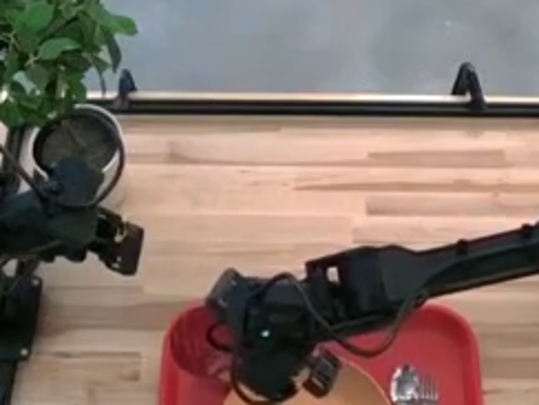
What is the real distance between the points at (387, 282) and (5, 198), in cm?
38.3
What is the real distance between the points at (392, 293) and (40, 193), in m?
0.345
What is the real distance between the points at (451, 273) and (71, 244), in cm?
41.4
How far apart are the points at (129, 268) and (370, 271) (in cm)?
27.3
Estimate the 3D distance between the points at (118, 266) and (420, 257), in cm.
32.8
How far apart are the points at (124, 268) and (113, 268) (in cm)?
1.4
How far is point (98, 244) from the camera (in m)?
0.795
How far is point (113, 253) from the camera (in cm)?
77.4
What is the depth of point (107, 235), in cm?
77.9
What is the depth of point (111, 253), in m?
0.776
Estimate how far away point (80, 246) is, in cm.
79.7
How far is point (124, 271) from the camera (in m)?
0.771
